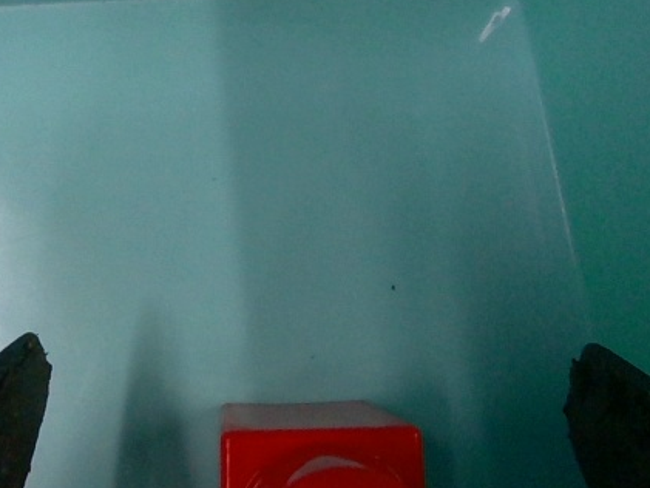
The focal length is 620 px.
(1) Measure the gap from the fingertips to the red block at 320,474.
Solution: 2.7 cm
